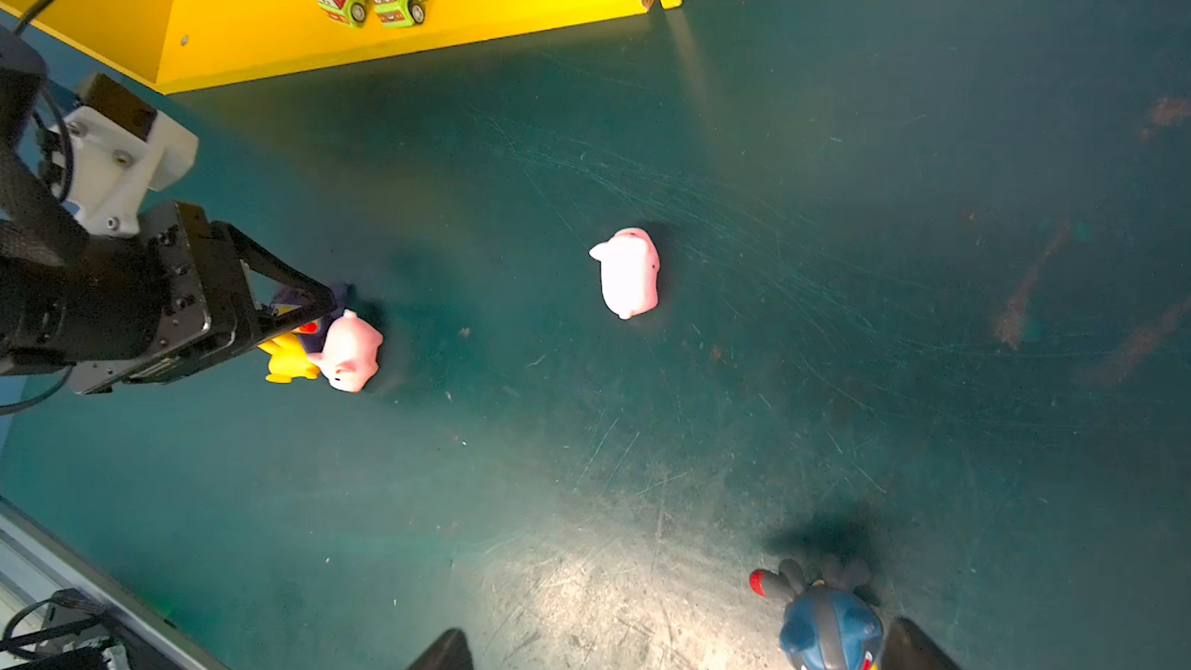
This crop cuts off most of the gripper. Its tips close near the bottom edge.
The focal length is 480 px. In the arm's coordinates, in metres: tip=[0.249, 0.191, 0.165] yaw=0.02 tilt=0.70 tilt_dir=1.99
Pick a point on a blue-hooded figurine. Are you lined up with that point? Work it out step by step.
Blue-hooded figurine: pixel (833, 645)
Where the gripper would land if it went straight down: (756, 536)
Offset right in the image ≈ 0.033 m
Offset up in the image ≈ -0.026 m
Image right, in the arm's axes = (cos(yaw), sin(yaw)) = (cos(0.02), sin(0.02)) = (1.000, 0.020)
Image up, in the arm's axes = (-sin(yaw), cos(yaw)) = (-0.020, 1.000)
Move = offset right * image right + offset up * image up = 0.033 * (1.000, 0.020) + (-0.026) * (-0.020, 1.000) = (0.034, -0.025) m
New position = tip + move = (0.249, 0.191) + (0.034, -0.025) = (0.283, 0.166) m
Length of the move = sqrt(0.034^2 + (-0.025)^2) = 0.042 m
Lined up (within 0.02 m)? 0.042 >= 0.02, so no
